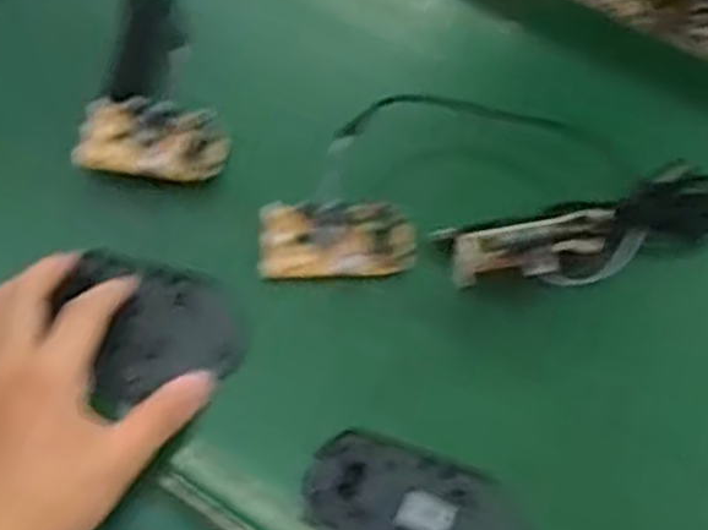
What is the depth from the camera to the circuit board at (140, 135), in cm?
55.5
